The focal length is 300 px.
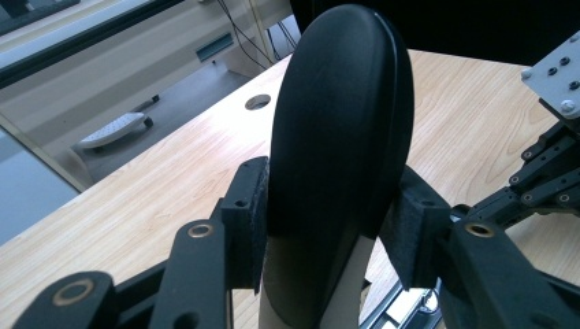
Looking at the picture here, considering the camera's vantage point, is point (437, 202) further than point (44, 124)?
No

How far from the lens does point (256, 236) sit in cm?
8.2

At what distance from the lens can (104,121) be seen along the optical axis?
1.339m

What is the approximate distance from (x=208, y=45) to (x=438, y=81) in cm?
133.0

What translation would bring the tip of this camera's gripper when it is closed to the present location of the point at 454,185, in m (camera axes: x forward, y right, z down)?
(0.197, 0.163, 0.015)

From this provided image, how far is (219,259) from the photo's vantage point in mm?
61

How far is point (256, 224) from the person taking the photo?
8.2cm

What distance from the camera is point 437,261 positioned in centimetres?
7.3

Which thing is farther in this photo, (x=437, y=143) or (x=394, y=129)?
(x=437, y=143)

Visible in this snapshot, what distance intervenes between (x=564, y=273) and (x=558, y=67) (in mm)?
160

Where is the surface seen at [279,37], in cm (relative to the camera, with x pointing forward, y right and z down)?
(178.2, -6.6, -76.0)

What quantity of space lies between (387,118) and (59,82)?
1.473 meters

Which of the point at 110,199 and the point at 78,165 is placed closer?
the point at 110,199

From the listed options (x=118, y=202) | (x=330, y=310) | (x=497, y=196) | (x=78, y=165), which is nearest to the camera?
(x=330, y=310)

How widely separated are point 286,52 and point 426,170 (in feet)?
5.411

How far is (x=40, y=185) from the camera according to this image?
3.953 feet

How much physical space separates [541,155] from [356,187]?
224 millimetres

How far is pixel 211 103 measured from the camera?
6.144 feet

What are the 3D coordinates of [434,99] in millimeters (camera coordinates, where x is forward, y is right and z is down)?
(417, 203, -92)

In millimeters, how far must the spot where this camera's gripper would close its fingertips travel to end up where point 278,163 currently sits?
27

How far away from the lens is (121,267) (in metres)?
0.351

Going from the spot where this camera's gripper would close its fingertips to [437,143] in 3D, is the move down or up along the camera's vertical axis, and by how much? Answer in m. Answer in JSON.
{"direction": "up", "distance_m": 0.033}

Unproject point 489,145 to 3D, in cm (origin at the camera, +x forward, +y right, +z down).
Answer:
(33.4, 22.5, -2.1)

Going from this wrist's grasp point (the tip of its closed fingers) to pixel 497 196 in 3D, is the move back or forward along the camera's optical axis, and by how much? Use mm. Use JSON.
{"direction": "forward", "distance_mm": 120}

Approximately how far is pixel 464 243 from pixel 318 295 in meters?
0.042

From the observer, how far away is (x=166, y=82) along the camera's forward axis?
1.458 meters

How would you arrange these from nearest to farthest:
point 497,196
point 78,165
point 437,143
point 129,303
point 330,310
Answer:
1. point 129,303
2. point 330,310
3. point 497,196
4. point 437,143
5. point 78,165
